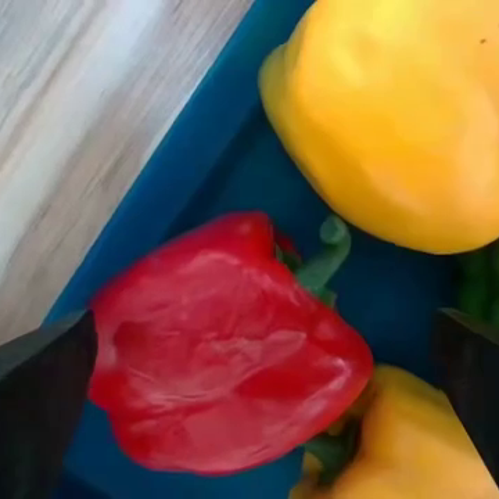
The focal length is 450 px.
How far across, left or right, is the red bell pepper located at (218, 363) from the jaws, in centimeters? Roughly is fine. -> left: 1 centimetre
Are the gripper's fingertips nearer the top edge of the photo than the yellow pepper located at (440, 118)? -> no
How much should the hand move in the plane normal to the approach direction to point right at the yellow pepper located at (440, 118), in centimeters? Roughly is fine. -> right: 4 centimetres / up: 5 centimetres
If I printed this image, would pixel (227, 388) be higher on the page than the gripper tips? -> no
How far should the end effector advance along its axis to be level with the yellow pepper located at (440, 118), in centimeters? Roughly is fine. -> 1 centimetre
